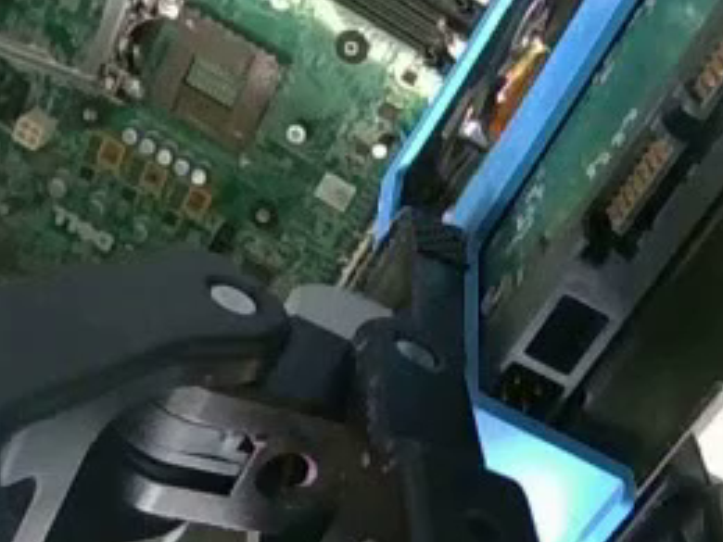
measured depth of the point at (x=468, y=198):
6.4 inches
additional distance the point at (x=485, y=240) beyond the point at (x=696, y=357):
1.3 inches
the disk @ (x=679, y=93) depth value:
4.6 inches
